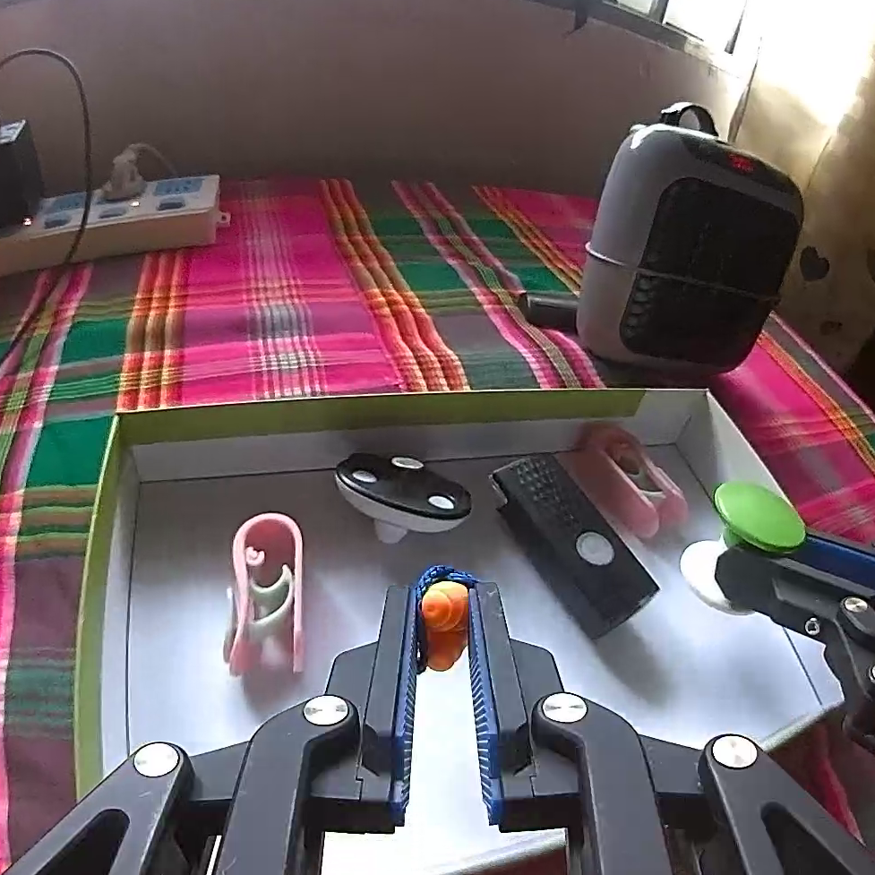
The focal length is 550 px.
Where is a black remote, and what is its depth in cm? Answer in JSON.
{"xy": [571, 545], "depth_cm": 17.3}
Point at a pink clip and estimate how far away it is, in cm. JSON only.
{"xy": [268, 570], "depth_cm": 15.5}
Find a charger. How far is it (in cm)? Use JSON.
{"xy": [9, 165], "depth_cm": 22.9}
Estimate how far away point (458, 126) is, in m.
0.467
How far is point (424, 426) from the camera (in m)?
0.199
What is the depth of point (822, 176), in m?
0.528
